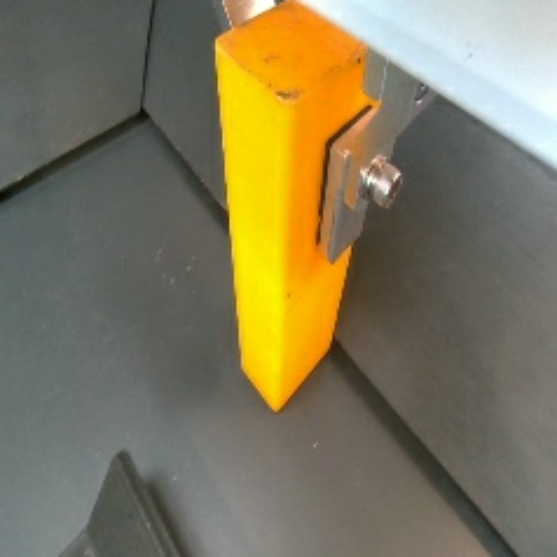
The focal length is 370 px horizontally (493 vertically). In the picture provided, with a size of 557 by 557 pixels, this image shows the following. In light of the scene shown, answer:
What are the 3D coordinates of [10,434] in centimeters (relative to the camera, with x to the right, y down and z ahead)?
(-14.8, 6.5, 20.1)

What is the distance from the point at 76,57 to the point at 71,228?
0.109 meters

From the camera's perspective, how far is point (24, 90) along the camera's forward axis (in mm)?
276

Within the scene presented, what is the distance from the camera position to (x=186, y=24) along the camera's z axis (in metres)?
0.299

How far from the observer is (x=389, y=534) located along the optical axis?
0.187m

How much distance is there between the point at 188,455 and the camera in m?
0.200

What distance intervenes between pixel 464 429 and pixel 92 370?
21.1 cm

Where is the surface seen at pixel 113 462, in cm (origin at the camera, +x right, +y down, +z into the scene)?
(-7.4, 6.2, 16.3)

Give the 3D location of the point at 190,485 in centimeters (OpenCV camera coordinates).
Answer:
(-4.6, 8.2, 19.3)

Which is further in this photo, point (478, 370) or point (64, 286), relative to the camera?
point (64, 286)

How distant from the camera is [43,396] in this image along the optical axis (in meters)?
0.211

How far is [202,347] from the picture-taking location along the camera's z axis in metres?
0.230

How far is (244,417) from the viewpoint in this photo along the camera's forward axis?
0.211 metres

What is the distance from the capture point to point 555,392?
0.170 metres

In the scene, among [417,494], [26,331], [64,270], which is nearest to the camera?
[417,494]

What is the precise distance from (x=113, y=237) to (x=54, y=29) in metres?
0.136

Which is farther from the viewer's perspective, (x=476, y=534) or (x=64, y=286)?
(x=64, y=286)

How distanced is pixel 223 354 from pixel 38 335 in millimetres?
117

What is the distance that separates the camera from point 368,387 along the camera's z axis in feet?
0.731

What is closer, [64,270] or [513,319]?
[513,319]

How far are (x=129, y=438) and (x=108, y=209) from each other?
13.9 cm

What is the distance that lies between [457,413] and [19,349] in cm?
25.6

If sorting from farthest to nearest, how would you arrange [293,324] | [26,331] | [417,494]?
1. [26,331]
2. [417,494]
3. [293,324]
